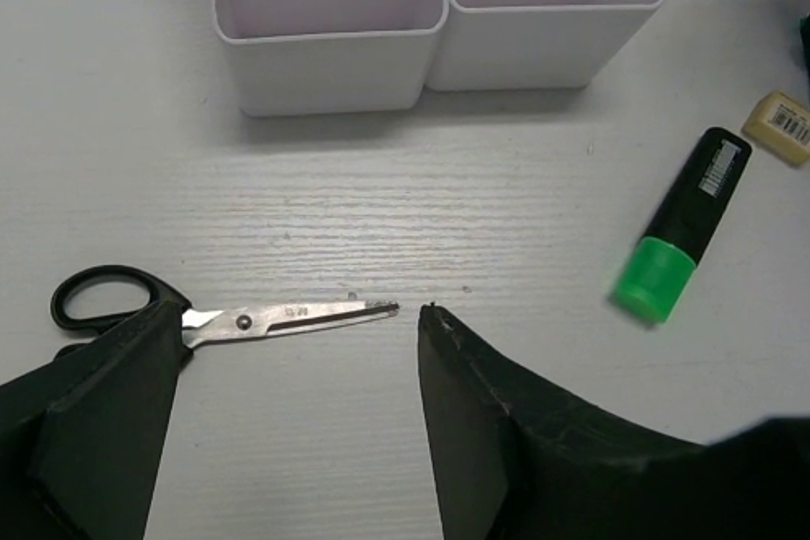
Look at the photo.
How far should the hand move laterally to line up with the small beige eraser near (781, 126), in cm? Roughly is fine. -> 23 centimetres right
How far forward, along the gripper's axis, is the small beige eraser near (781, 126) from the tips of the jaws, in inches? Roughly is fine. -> about 6 inches
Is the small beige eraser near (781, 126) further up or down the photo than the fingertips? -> up
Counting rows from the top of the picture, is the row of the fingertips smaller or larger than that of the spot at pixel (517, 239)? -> larger
